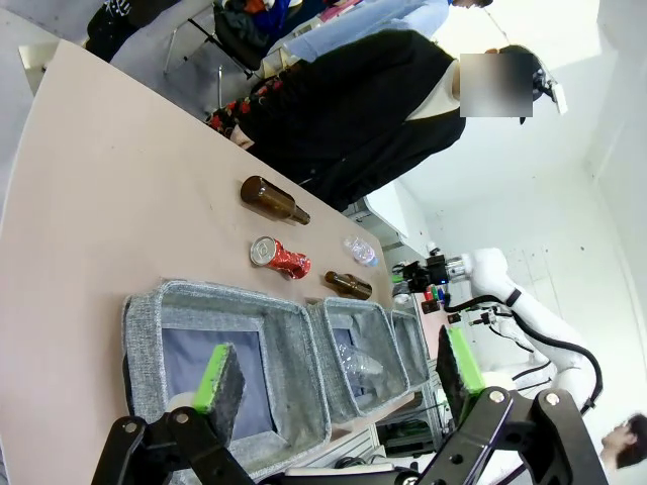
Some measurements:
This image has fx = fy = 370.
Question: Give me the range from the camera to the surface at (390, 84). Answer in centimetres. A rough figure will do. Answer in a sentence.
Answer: The surface at (390, 84) lies at roughly 85 cm from the camera.

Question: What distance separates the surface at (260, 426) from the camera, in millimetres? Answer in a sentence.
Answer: The distance between the lens and the surface at (260, 426) is 492 mm.

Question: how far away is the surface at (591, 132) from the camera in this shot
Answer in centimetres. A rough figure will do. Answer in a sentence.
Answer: The depth of the surface at (591, 132) is 276 cm.

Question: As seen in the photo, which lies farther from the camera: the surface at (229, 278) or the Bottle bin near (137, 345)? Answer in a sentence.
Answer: Comparing how far the surface at (229, 278) and the Bottle bin near (137, 345) are from the camera, the farther is the surface at (229, 278).

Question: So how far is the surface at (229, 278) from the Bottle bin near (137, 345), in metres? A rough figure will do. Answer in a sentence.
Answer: The 3D distance between the surface at (229, 278) and the Bottle bin near (137, 345) comes to 0.24 m.

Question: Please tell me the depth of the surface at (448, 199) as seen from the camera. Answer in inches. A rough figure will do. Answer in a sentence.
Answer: The camera sees the surface at (448, 199) at a depth of 141 in.

